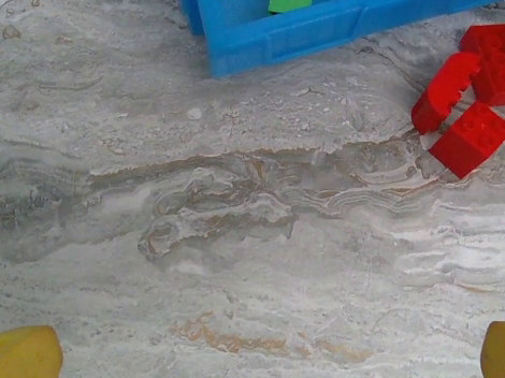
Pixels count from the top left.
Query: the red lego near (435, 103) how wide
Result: 2.3 cm
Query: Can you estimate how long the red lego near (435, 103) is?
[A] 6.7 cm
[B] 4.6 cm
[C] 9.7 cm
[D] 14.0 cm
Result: A
